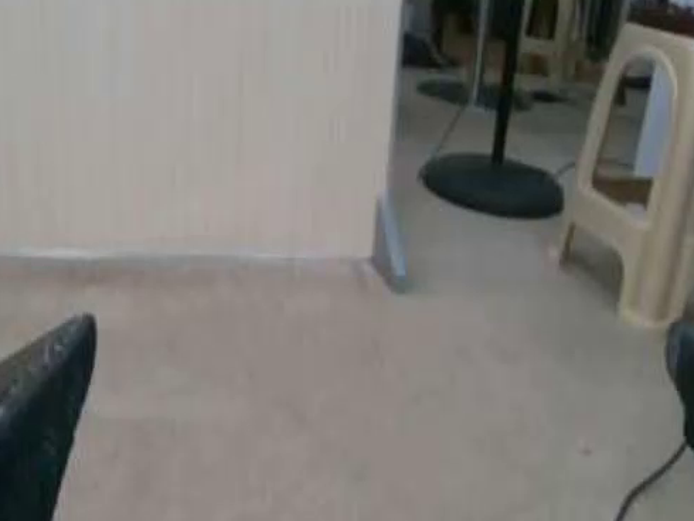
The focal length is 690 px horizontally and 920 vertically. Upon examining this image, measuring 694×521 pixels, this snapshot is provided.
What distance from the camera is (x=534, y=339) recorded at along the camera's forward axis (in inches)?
50.27

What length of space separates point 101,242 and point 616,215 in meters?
1.014

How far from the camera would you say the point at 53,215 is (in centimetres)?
127.8

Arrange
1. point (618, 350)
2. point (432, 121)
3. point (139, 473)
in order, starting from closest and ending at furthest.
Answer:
point (139, 473)
point (618, 350)
point (432, 121)

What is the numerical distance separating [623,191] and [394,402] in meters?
0.758

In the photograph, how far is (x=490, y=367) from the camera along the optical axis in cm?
116.4

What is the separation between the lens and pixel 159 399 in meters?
0.952

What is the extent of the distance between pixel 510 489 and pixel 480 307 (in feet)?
1.560

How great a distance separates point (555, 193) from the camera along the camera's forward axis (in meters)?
1.907

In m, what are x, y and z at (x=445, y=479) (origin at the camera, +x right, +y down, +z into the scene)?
(0.127, 0.215, 0.901)

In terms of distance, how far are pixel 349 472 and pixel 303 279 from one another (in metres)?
0.504

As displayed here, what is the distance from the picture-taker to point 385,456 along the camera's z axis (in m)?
0.923

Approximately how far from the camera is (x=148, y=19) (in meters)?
1.242

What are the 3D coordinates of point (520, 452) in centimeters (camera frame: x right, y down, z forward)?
(24.3, 20.4, 98.0)

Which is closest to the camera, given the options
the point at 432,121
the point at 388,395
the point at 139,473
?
the point at 139,473

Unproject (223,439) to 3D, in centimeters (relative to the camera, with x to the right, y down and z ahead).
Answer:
(-16.5, 18.0, 90.5)

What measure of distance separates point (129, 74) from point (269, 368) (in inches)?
19.85

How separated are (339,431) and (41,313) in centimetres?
52.8

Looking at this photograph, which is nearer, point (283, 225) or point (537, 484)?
point (537, 484)

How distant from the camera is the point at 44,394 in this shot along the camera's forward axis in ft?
0.327

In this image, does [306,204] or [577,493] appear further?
[306,204]

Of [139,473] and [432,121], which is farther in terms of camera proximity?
[432,121]

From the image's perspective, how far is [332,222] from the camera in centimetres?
143.1
